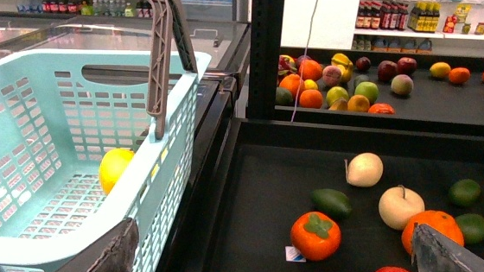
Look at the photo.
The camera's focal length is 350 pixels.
the persimmon span across = 9cm
range to the teal basket = 54cm
the persimmon depth estimate = 59cm
3D dist the teal basket located at (63, 165) to the persimmon located at (315, 235) = 43cm
